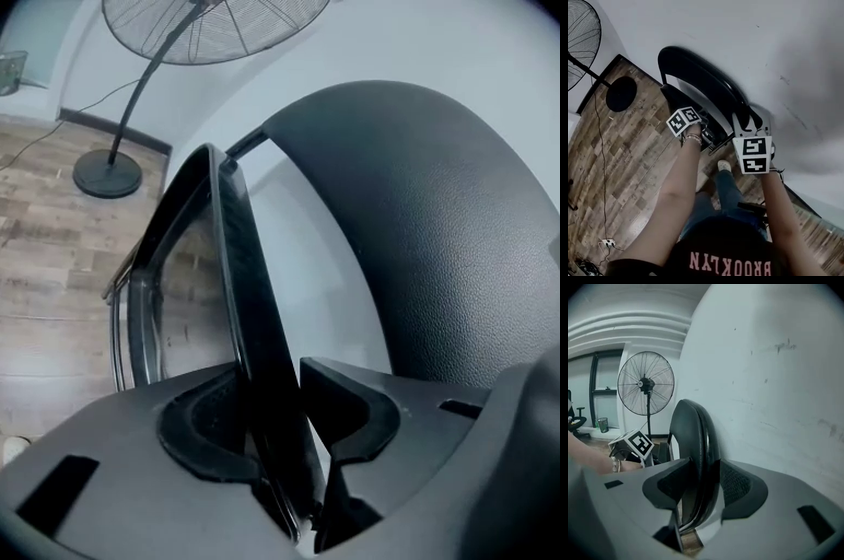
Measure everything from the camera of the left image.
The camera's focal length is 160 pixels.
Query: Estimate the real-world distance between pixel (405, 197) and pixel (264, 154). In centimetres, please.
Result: 28.3 cm
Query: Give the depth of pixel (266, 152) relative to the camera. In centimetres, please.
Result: 28.0 cm
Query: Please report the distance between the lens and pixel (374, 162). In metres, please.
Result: 0.122 m
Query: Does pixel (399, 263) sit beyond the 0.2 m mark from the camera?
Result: no
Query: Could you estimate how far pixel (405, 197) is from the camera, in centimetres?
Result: 10.7 cm
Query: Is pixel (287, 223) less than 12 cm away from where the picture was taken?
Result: no
